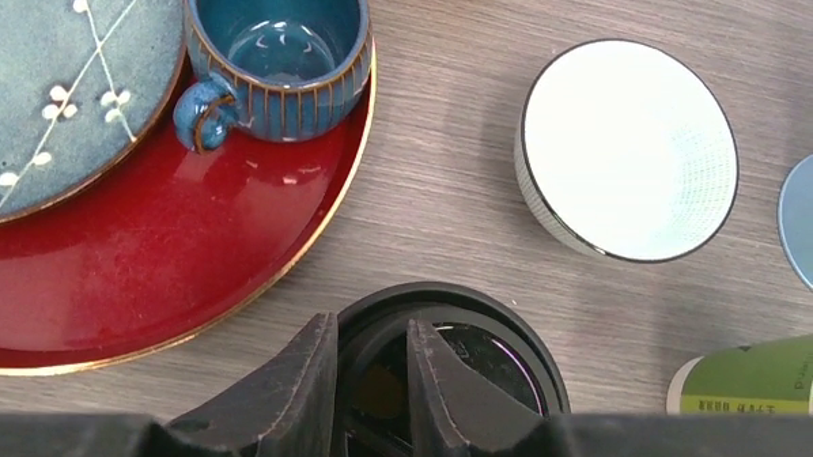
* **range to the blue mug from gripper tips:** 0.20 m
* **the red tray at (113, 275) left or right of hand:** left
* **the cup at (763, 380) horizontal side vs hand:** right
